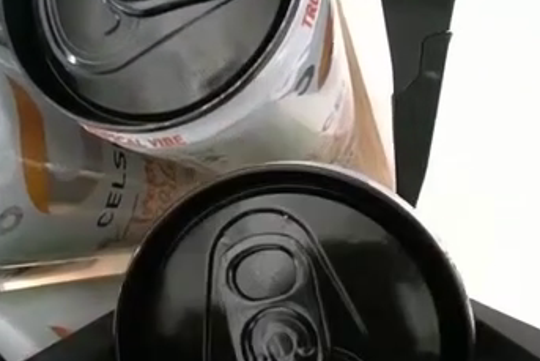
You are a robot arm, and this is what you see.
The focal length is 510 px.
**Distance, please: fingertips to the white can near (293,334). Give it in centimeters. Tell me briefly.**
About 2.6 cm from the white can near (293,334).

